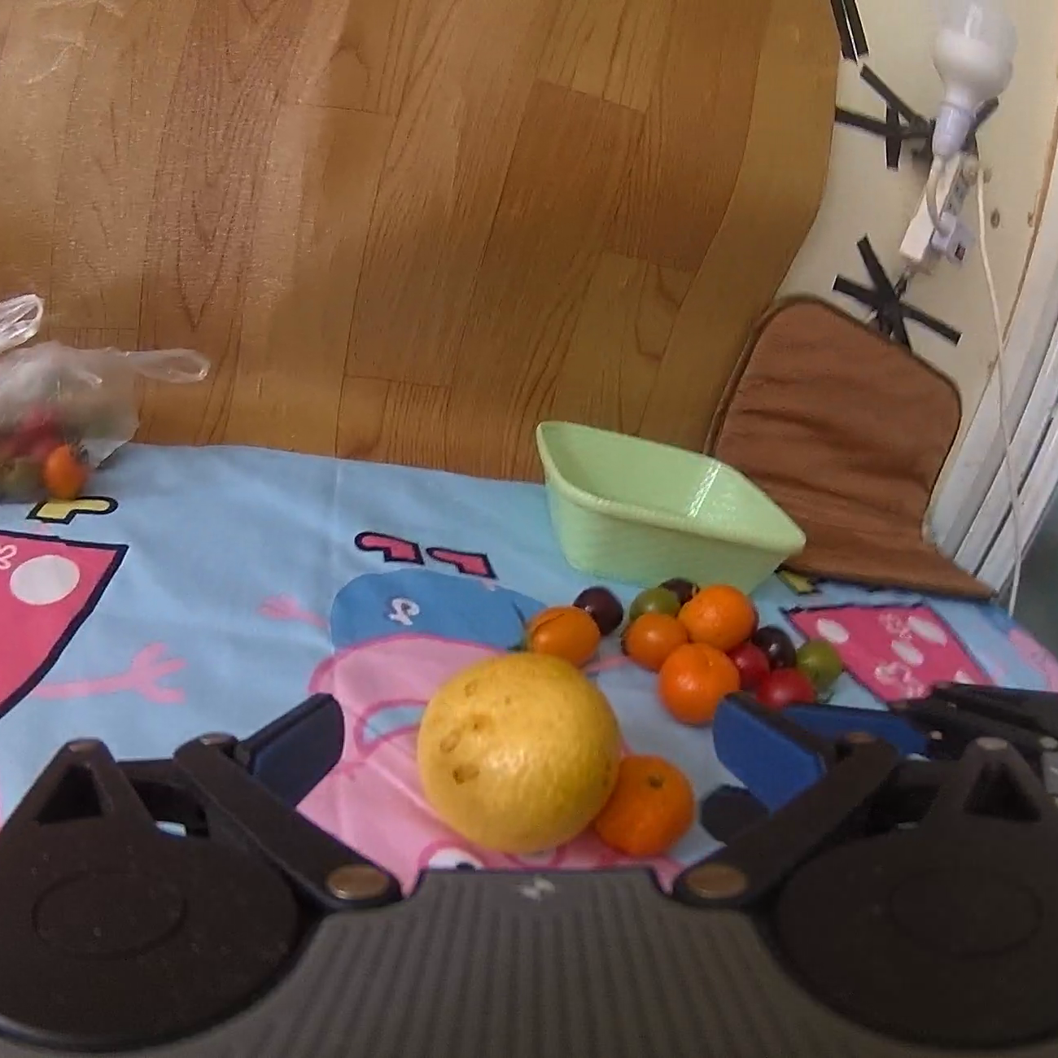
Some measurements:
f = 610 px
Left or right: which way does the brown cushion @ 836,417 travel to reach the yellow fruit @ 519,744 in this shot? Format: JSON -> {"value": "left"}
To reach the pale green bowl @ 641,512, which way would the brown cushion @ 836,417 need to slide across the image, right or left? Format: JSON -> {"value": "left"}
To reach the brown cushion @ 836,417, which is stationary, would the yellow fruit @ 519,744 move closer to the camera or farther from the camera? Format: JSON -> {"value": "farther"}
Answer down or up: on screen, which way is the pale green bowl @ 641,512 from the yellow fruit @ 519,744? Format: JSON -> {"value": "up"}
Hey, can you tell me if the yellow fruit @ 519,744 is narrower than 0.03 m? Format: JSON -> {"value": false}
On screen, must the brown cushion @ 836,417 move down or up to reach the yellow fruit @ 519,744? Format: JSON -> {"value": "down"}
